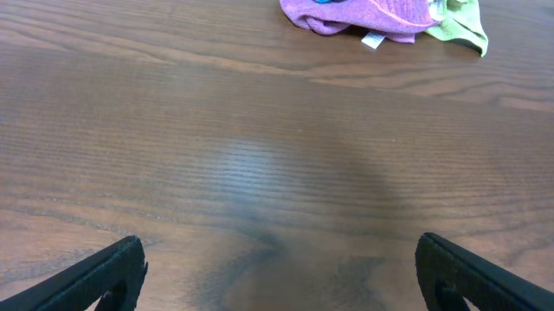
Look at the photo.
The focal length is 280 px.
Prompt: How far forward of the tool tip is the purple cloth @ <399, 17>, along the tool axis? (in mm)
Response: 292 mm

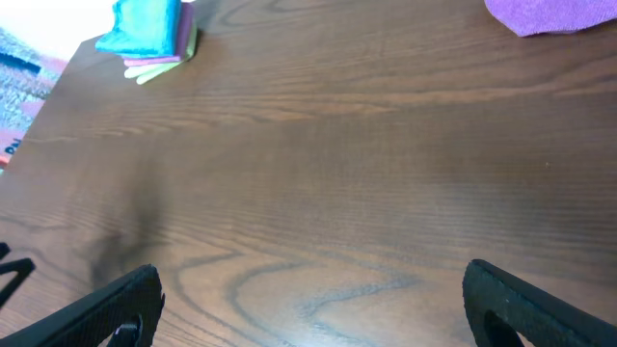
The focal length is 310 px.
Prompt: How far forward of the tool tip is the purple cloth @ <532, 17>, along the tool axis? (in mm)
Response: 265 mm

